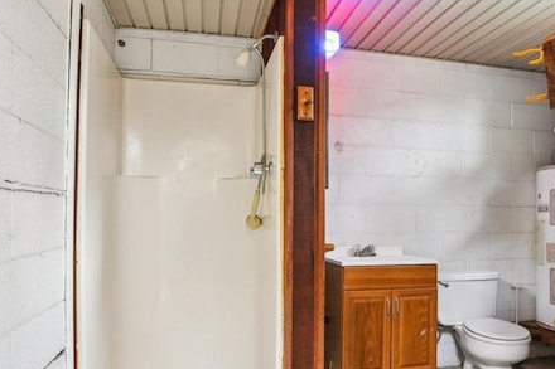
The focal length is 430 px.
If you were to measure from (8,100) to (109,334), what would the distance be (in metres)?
1.56

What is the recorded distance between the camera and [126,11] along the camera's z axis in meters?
2.52

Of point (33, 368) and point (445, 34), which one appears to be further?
point (445, 34)

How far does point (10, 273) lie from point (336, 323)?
1741 mm

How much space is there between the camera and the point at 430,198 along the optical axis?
3.07 m

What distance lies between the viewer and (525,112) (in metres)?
3.27

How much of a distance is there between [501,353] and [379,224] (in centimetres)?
109

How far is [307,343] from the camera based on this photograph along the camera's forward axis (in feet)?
6.23

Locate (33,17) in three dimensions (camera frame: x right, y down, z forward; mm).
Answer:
(-728, -498, 1388)

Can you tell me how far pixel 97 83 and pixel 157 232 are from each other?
0.96 m

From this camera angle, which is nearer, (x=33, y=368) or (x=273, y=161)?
(x=33, y=368)

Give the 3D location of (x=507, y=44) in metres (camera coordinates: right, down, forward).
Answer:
(1.54, -0.93, 2.88)

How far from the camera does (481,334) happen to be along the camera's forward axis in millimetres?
2472

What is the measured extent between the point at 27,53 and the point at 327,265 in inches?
73.7

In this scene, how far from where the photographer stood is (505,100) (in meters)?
3.25

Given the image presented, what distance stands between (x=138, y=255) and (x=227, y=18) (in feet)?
4.82

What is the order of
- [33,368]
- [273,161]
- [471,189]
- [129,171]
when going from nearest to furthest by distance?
[33,368]
[273,161]
[129,171]
[471,189]

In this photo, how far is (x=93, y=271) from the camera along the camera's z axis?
2.03 m

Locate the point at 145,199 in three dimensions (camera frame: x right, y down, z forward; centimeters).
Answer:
(-78, 10, 263)

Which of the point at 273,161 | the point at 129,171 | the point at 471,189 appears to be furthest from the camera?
the point at 471,189

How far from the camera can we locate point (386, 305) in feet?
7.92

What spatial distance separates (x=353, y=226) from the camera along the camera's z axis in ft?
9.59
